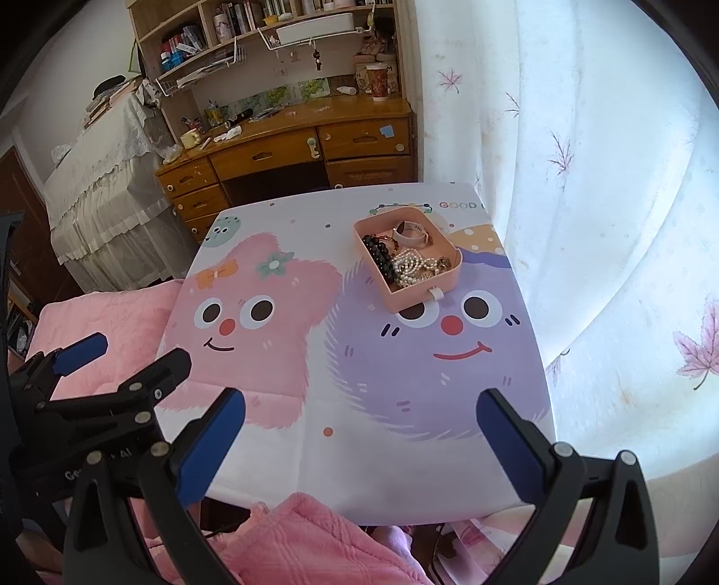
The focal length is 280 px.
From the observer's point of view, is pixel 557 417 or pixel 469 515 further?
pixel 557 417

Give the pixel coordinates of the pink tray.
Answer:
(418, 295)

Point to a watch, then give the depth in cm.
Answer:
[411, 234], 49.3 cm

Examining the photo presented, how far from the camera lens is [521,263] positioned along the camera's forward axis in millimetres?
381

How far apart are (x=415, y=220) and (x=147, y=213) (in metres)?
1.341

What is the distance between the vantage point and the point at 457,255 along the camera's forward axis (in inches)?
15.93

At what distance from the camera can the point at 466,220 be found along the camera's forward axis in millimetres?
506

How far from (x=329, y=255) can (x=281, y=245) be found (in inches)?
4.50

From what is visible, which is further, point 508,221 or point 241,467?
point 508,221

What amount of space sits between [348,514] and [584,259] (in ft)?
1.273

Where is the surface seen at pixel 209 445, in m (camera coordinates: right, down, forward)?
(-0.051, 0.046, 0.075)

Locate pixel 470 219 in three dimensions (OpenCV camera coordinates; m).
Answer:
(0.221, -0.182, 0.504)

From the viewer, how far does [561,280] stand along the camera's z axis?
266mm

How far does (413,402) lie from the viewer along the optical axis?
1.088 ft

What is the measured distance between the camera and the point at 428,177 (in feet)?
2.204

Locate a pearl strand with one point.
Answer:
(411,266)

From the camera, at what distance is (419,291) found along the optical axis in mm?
385

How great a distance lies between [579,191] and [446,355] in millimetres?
268

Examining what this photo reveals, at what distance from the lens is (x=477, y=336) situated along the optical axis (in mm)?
368
